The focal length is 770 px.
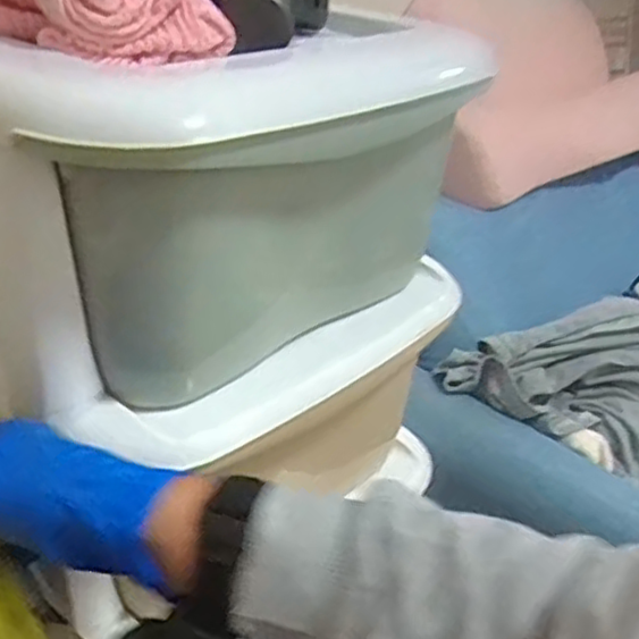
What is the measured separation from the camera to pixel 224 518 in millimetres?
327

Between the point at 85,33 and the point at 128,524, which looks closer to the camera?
the point at 128,524

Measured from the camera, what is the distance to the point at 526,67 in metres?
1.25

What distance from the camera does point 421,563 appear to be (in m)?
0.31

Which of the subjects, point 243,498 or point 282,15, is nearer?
point 243,498

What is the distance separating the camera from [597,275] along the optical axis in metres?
1.00

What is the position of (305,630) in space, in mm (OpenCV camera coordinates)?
(-5, 126, 316)

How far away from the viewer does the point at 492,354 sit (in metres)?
0.78

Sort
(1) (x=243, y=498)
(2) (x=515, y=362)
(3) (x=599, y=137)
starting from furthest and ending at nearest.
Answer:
(3) (x=599, y=137) → (2) (x=515, y=362) → (1) (x=243, y=498)

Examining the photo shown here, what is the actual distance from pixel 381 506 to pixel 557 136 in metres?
1.10

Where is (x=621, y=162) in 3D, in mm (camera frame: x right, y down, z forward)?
(412, -214, 1047)

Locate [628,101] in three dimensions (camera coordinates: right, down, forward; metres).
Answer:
(0.473, -0.334, 1.174)

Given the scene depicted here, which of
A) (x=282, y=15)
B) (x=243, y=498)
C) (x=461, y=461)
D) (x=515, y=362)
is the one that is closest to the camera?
(x=243, y=498)

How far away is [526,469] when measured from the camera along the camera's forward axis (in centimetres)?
67.8

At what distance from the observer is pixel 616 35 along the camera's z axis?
1.22 meters

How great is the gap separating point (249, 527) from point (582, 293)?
2.465 ft

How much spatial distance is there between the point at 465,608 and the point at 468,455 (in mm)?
405

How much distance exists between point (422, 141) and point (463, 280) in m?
0.35

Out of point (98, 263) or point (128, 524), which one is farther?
point (98, 263)

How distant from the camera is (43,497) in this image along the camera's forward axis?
332mm

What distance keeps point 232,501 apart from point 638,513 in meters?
0.43

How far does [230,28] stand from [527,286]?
0.57m

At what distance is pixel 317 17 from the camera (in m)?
0.53
